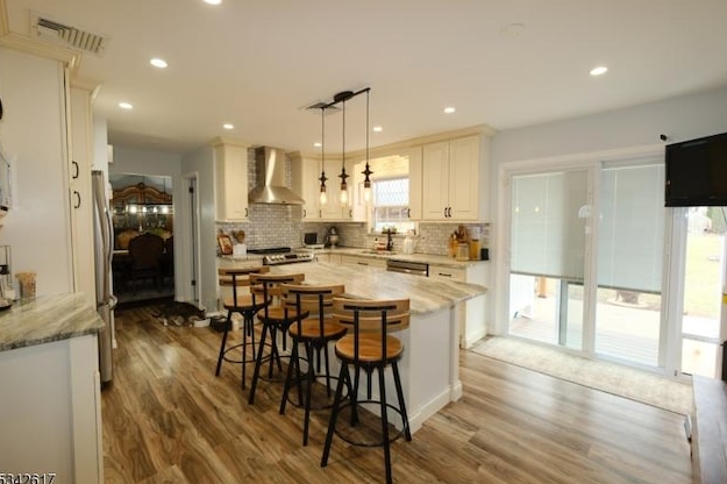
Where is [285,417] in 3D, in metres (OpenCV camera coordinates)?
(-0.58, 1.30, 2.50)

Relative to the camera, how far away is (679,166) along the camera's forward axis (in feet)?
9.35

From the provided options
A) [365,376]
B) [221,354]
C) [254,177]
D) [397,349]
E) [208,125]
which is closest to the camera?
[397,349]

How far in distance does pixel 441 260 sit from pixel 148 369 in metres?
3.34

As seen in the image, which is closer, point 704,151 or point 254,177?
point 704,151

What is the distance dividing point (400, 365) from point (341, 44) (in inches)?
85.1

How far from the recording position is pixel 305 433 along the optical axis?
2195 millimetres

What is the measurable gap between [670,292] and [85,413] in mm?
4449

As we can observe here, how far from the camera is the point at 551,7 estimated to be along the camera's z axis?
5.75 feet

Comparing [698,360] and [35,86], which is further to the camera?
[698,360]

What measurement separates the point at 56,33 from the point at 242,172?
115 inches

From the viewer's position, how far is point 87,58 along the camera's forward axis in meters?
2.33

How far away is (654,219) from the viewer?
3223 mm

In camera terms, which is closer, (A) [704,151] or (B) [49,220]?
(B) [49,220]

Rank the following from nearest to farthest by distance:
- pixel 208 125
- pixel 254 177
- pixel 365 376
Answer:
pixel 365 376, pixel 208 125, pixel 254 177

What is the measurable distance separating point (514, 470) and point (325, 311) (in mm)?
1568

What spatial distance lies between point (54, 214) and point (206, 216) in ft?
9.90

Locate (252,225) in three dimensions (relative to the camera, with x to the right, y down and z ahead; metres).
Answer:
(-1.77, -0.27, 5.39)

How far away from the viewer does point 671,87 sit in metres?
2.77

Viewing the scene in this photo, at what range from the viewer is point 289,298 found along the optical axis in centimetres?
228

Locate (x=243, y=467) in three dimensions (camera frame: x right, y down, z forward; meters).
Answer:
(-0.71, 1.34, 2.00)

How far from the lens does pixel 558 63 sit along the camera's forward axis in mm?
2355

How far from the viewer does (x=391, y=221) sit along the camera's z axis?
551cm
